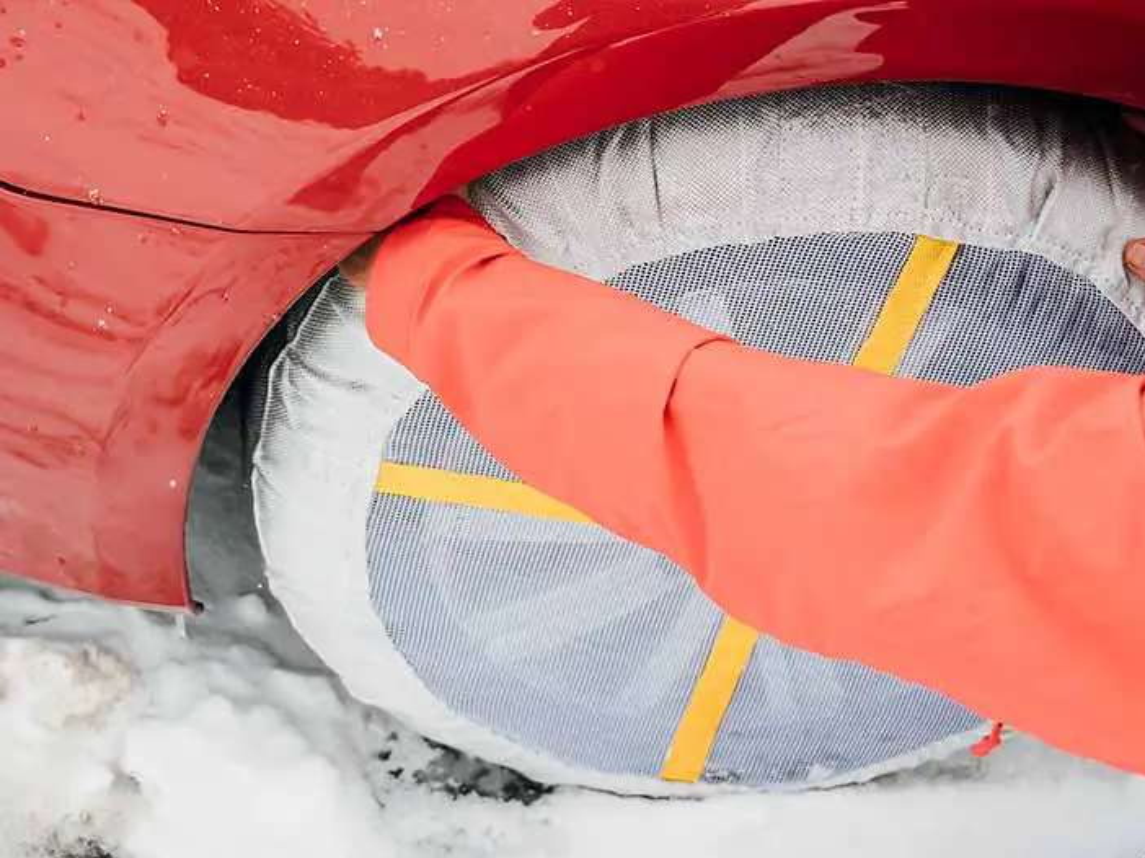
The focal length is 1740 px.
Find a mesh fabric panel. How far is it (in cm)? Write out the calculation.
Position in the image: (630, 605)
Edge pixels: (460, 710), (1067, 273)
Apparent span = √((1067 - 460)² + (710 - 273)²) = 748 px
Actual span ≈ 49.2 cm
Depth = focal length · actual span / apparent span = 1740 · 49.2 / 748 = 114.4 cm
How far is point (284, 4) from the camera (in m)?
0.868
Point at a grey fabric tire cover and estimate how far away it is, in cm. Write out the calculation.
Position in the image: (760, 281)
Edge pixels: (328, 664), (1119, 126)
Apparent span = √((1119 - 328)² + (664 - 126)²) = 957 px
Actual span ≈ 56.1 cm
Depth = focal length · actual span / apparent span = 1740 · 56.1 / 957 = 102.0 cm
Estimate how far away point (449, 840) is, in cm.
133.8
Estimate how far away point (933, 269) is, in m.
0.980
